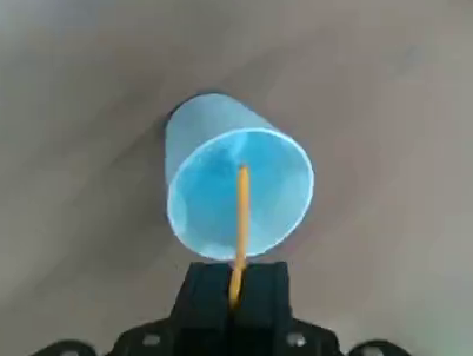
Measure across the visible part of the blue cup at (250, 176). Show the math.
Real span ≈ 7.4 cm
Opposite edges: (166, 176), (313, 176)
Span in the image = 313 − 166 = 147 px
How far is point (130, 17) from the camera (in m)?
0.256
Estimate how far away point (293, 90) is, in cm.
30.6
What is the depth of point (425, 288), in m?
0.428
